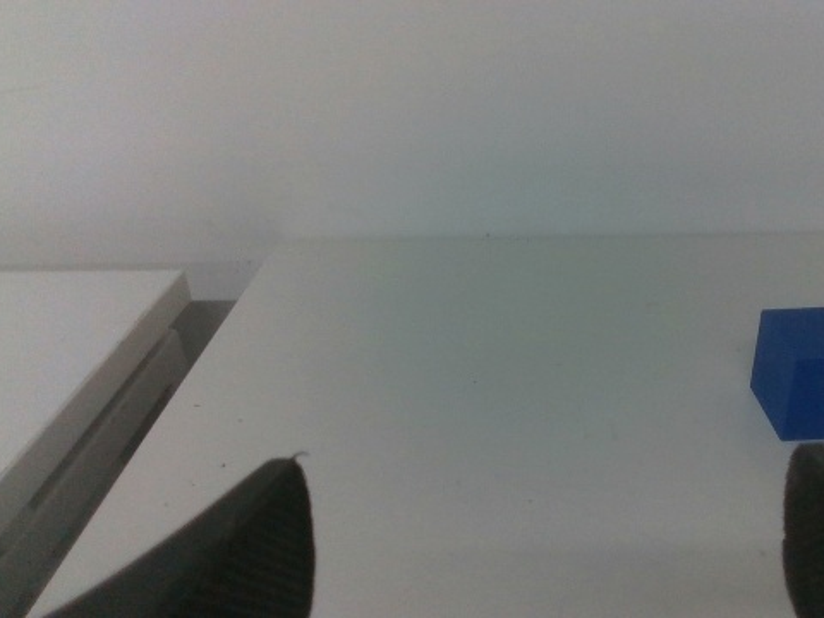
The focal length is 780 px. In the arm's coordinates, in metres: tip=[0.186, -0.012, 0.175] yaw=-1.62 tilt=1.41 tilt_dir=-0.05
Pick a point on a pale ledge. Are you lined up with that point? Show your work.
Pale ledge: at (67, 368)
Where the gripper would land if it went straight down: below the picture
Gap right in the picture ≈ -0.271 m
Gap up in the picture ≈ 0.301 m
Picture right, in the arm's axes = (cos(yaw), sin(yaw)) = (cos(-1.62), sin(-1.62)) = (-0.049, -0.999)
Picture up, in the arm's axes = (-sin(yaw), cos(yaw)) = (0.999, -0.049)
Move = gap right * picture right + gap up * picture up = -0.271 * (-0.049, -0.999) + 0.301 * (0.999, -0.049) = (0.314, 0.256) m
Target = tip + move = (0.186, -0.012) + (0.314, 0.256) = (0.500, 0.244) m
Distance to move = sqrt(0.314^2 + 0.256^2) = 0.405 m
Lined up (within 0.02 m)? 0.405 >= 0.02, so no
